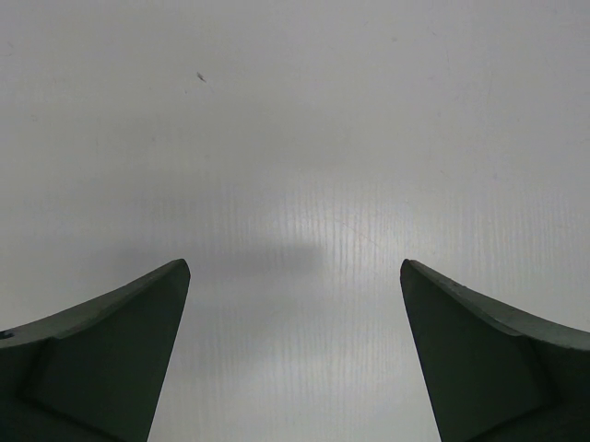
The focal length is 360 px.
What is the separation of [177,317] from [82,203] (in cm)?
13.2

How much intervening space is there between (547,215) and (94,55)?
323 mm

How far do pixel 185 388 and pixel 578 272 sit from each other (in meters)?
0.28

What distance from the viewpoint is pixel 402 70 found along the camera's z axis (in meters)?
0.24

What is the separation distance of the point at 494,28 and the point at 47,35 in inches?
11.50

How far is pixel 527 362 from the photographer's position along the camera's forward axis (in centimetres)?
6.7

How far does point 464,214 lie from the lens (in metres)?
0.25

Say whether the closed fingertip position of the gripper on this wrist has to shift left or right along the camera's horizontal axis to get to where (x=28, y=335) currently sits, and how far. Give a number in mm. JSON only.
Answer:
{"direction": "left", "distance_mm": 53}

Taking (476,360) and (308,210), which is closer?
(476,360)

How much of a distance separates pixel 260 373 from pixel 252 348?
0.02m

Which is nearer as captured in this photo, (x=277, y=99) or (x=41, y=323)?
(x=41, y=323)

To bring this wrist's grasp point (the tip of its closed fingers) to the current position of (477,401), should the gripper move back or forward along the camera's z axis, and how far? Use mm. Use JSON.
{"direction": "back", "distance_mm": 62}

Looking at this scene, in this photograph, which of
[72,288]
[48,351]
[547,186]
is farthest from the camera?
[547,186]

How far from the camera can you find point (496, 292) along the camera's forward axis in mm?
248

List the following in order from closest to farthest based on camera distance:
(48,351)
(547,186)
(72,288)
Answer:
(48,351), (72,288), (547,186)

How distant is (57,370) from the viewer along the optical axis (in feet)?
0.23

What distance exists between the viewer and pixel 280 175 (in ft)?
0.77

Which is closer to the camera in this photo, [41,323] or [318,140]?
[41,323]

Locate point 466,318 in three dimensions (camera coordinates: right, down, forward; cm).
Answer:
(4.5, 2.2, 9.1)

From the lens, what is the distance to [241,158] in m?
0.23

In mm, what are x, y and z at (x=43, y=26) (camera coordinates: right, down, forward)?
(-151, -127, 220)

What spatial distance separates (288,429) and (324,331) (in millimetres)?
67

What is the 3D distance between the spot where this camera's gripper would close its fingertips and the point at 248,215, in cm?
9.2

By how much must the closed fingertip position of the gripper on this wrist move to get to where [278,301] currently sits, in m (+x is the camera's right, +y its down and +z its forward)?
(-0.006, 0.028, 0.085)

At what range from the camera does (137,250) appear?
8.92 inches

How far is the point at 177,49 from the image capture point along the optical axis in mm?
230

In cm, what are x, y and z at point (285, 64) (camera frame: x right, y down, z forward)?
(-0.3, -11.1, 23.7)
